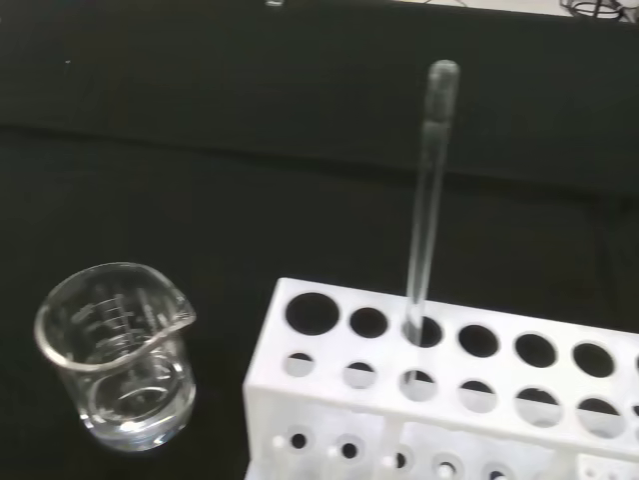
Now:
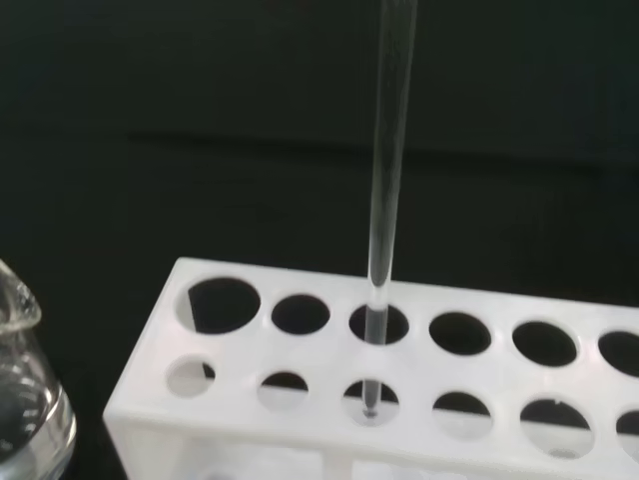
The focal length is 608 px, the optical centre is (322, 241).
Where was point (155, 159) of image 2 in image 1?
[232, 174]
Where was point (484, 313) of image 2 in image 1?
[496, 327]
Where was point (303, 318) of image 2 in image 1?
[368, 324]
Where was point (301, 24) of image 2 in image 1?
[347, 47]
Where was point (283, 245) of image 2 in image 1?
[338, 253]
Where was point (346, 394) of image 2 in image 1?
[401, 379]
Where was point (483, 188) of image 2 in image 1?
[500, 210]
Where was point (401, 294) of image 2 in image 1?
[438, 311]
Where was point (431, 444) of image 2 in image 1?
[456, 414]
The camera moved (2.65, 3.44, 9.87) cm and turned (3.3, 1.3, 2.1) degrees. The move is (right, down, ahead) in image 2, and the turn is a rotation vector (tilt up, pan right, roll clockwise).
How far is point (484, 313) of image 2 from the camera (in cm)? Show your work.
Same point in image 1: (496, 327)
Lens distortion: small
Corrected for the turn = (496, 327) rotated by (-3.3, -1.3, -2.1) degrees = (486, 356)
Disparity in y = 356 − 313 = 43 px
Pixels from centre = 356 − 241 = 115 px
Depth = (focal length × move down − pixels from centre × move ahead) / disparity = (608 × 3.44 − 115 × 9.87) / 43 = (2091.52 − 1135.05) / 43 = 956.47 / 43 = 22.2 cm
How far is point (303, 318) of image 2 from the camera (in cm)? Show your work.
Same point in image 1: (368, 324)
Lens distortion: small
Corrected for the turn = (368, 324) rotated by (-3.3, -1.3, -2.1) degrees = (358, 358)
Disparity in x = 358 − 303 = 55 px
Pixels from centre = 358 − 322 = 36 px
Depth = (focal length × move right − pixels from centre × move ahead) / disparity = (608 × 2.65 − 36 × 9.87) / 55 = (1611.2 − 355.32) / 55 = 1255.88 / 55 = 22.8 cm
